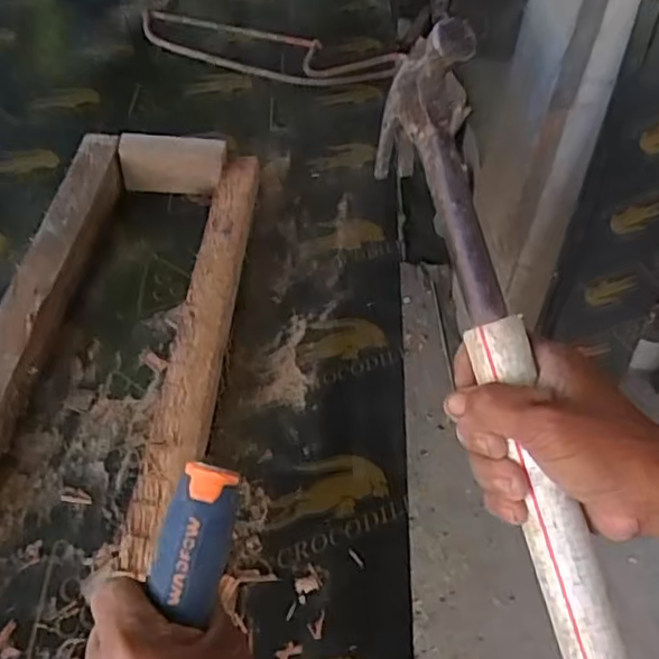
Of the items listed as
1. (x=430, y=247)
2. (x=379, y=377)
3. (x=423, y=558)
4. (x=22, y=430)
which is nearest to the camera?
(x=22, y=430)

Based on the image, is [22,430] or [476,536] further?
[476,536]

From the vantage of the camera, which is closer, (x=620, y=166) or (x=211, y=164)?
(x=211, y=164)

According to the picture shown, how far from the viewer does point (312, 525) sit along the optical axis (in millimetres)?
549

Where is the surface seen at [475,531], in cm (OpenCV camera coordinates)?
(31.4, 43.5, 148.8)

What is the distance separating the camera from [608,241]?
1549 mm

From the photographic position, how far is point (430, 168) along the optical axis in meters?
0.40

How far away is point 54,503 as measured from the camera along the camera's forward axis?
0.53 meters

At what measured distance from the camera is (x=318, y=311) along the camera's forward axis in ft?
2.36

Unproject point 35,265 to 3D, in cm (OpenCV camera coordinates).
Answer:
(-27.5, -6.0, 63.9)

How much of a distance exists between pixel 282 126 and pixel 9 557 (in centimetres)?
65.8

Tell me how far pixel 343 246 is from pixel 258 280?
0.11 metres

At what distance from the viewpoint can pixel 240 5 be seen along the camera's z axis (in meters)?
1.18

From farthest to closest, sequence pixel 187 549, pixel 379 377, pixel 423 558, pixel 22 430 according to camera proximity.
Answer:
pixel 423 558 → pixel 379 377 → pixel 22 430 → pixel 187 549

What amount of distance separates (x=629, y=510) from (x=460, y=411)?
9.4cm

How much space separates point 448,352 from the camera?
1.84m

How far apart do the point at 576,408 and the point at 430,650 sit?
3.626 ft

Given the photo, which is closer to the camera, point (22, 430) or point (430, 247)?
point (22, 430)

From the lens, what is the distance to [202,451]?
0.54m

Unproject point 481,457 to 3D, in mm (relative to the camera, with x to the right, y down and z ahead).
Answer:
(82, 69, 375)

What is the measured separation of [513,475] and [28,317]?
1.454 feet

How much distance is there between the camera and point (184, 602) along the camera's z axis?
0.31 meters

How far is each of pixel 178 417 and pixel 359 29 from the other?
0.83 meters
